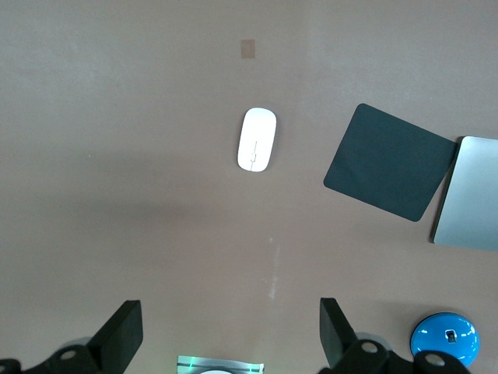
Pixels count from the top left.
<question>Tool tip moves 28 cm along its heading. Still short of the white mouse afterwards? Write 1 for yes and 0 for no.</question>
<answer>1</answer>
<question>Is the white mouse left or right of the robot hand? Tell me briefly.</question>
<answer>The answer is right.</answer>
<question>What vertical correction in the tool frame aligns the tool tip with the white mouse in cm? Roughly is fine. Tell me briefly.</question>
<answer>I'd say 15 cm up.</answer>
